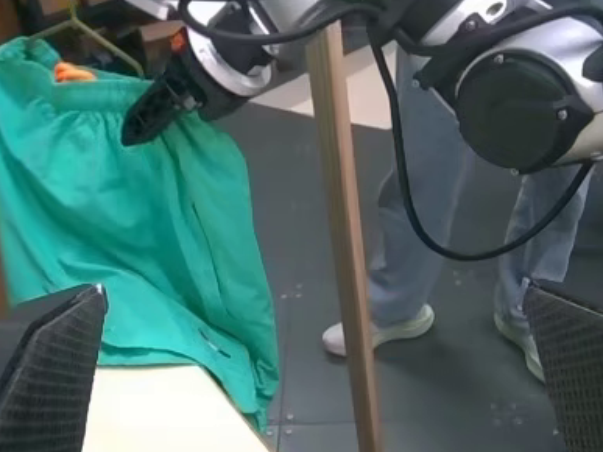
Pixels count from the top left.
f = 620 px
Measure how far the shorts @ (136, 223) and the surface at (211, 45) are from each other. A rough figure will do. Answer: Approximately 0.16 metres.
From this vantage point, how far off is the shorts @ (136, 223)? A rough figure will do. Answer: Approximately 0.48 metres.
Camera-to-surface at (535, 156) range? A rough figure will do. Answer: Approximately 0.33 metres.
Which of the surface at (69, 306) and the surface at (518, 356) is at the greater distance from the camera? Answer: The surface at (518, 356).
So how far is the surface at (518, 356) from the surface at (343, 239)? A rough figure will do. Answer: Approximately 0.74 metres.
